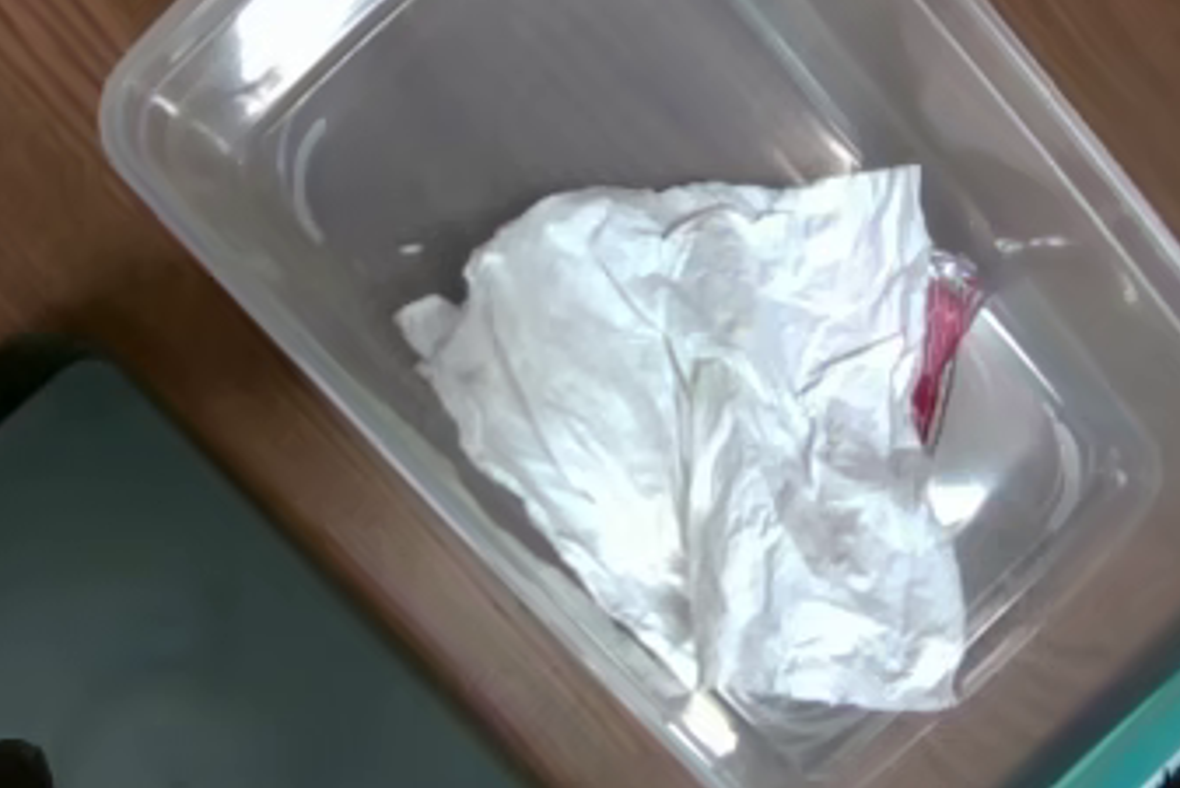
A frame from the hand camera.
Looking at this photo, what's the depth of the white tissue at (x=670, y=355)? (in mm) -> 339 millimeters
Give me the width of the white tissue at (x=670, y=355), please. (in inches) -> 5.2 inches
